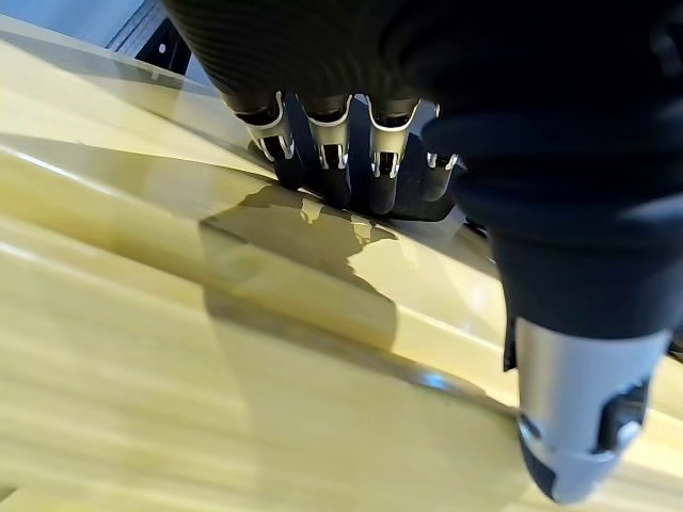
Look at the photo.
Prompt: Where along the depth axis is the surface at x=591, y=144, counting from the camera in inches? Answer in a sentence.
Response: That's 1.8 in.

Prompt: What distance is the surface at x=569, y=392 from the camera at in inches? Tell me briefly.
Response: Around 2.5 in.

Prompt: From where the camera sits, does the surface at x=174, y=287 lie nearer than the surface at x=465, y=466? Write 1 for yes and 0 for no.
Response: 1

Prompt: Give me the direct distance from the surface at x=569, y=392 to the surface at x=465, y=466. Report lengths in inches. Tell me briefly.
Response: About 1.4 in.

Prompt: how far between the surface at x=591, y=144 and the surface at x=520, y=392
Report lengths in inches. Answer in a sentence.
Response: The distance is about 2.1 in.

